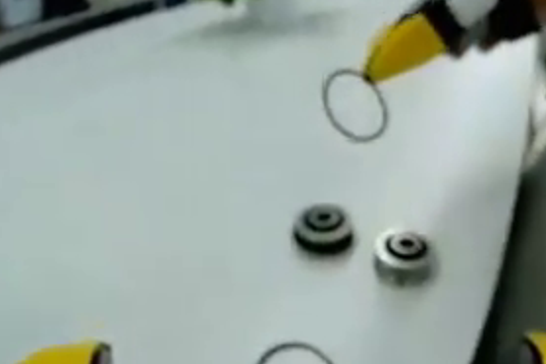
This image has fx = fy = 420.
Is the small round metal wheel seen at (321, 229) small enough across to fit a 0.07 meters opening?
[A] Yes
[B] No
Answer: [A] Yes
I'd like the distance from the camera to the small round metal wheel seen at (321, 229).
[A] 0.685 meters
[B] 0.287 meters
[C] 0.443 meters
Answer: [B] 0.287 meters
